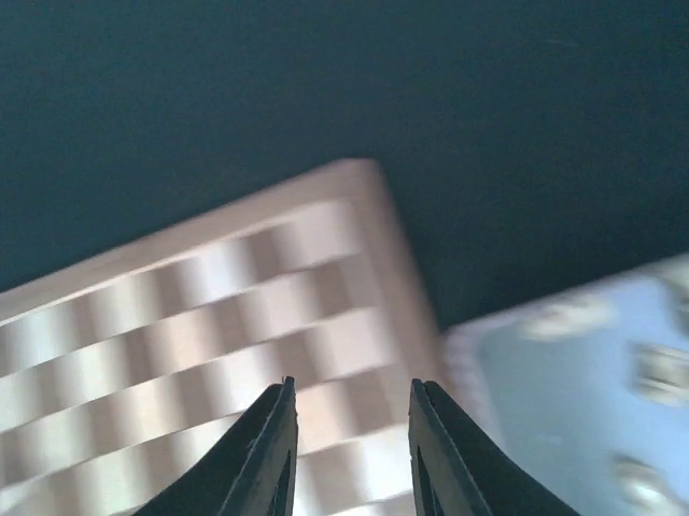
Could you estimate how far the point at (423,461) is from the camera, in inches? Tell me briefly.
3.3 inches.
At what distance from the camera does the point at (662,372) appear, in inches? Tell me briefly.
Maybe 8.2 inches.
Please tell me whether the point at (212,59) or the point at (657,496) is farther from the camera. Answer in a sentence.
I'd go with the point at (212,59).
